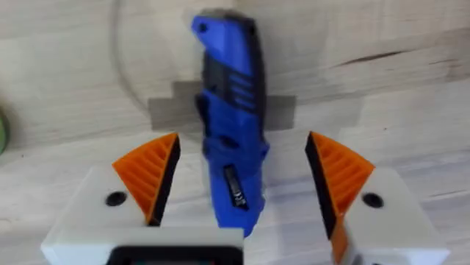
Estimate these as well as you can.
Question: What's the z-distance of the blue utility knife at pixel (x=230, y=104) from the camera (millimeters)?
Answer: The depth is 194 millimetres.

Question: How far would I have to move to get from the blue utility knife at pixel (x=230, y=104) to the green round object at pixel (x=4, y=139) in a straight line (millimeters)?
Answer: The distance is about 198 millimetres.

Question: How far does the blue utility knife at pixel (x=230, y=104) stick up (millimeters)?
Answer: It stands 44 millimetres high.

